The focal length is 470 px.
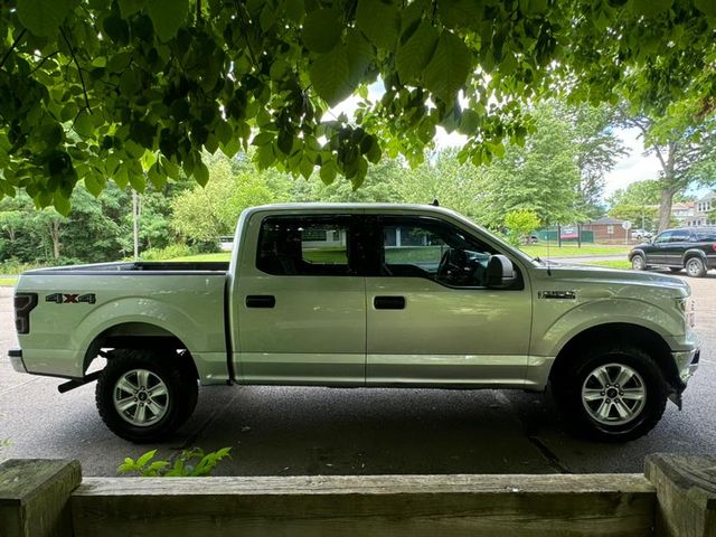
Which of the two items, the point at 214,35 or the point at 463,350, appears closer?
the point at 214,35

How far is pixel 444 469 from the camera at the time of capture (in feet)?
11.6

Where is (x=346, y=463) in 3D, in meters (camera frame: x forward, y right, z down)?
(3.65, -0.09, 1.51)

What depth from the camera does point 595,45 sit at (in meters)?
4.35

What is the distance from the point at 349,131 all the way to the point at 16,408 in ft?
16.6

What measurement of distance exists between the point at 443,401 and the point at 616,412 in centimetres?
168

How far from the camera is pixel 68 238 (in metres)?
31.9

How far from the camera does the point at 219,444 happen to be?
4047 mm

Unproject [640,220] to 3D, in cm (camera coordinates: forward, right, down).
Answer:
(7294, 4368, -735)

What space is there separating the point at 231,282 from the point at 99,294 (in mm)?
1130

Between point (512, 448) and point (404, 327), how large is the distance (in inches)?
52.6

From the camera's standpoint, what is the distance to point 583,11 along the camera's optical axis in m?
3.73

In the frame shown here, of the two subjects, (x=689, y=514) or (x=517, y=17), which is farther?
(x=517, y=17)

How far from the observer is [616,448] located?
12.7ft

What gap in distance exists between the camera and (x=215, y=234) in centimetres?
3041

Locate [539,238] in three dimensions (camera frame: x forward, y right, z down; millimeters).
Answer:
(48688, 18766, -3060)

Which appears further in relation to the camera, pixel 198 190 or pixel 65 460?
pixel 198 190

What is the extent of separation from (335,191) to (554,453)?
21594 millimetres

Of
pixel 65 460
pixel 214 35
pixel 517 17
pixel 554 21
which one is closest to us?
pixel 65 460

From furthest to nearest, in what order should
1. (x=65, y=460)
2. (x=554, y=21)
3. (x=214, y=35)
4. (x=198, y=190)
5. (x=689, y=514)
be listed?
(x=198, y=190) → (x=554, y=21) → (x=214, y=35) → (x=65, y=460) → (x=689, y=514)

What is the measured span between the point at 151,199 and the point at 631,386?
35032mm

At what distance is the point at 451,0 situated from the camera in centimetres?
97

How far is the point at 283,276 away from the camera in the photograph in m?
3.98
